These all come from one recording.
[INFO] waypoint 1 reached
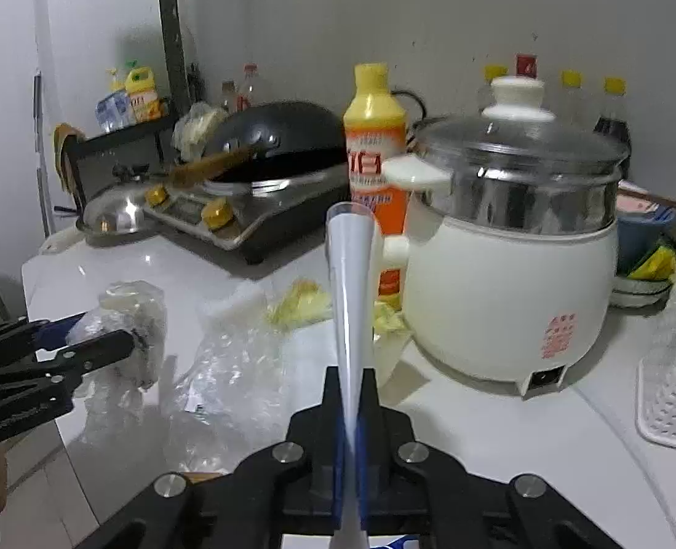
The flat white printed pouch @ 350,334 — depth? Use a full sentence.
Looking through the camera, the flat white printed pouch @ 350,334 is about 11.9 centimeters away.

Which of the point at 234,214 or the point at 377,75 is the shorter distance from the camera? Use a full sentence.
Between the point at 377,75 and the point at 234,214, the nearer to the camera turns out to be the point at 377,75.

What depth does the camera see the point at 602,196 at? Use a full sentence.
From where the picture was taken, the point at 602,196 is about 19.3 centimeters away.

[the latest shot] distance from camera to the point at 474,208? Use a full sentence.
Judging by eye, the point at 474,208 is 21.8 centimeters from the camera.

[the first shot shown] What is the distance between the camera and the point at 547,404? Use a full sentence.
The point at 547,404 sits 25.1 centimeters from the camera.

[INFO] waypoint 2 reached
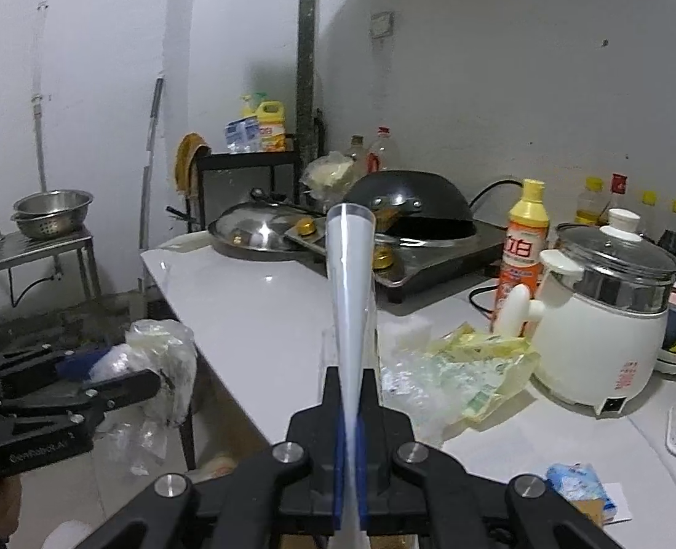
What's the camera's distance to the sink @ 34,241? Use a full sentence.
The distance between the lens and the sink @ 34,241 is 87.3 centimeters.

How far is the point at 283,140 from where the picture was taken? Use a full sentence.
Along the camera's viewing axis, the point at 283,140 is 122.3 centimeters out.

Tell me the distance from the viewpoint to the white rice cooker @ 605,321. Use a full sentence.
From the lens, the white rice cooker @ 605,321 is about 31.3 centimeters away.

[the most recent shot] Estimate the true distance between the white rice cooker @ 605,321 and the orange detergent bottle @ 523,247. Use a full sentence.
The actual distance between the white rice cooker @ 605,321 and the orange detergent bottle @ 523,247 is close to 14.1 centimeters.

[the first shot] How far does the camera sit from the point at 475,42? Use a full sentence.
The range from the camera to the point at 475,42 is 50.7 centimeters.

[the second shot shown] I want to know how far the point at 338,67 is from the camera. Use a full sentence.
The distance between the lens and the point at 338,67 is 117.5 centimeters.

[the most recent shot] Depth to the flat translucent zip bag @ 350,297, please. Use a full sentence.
The estimated depth of the flat translucent zip bag @ 350,297 from the camera is 12.5 centimeters.

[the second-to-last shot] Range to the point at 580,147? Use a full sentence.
The distance between the camera and the point at 580,147 comes out to 18.7 centimeters.

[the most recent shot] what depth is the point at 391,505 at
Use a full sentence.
Measured from the camera, the point at 391,505 is 7.0 centimeters away.

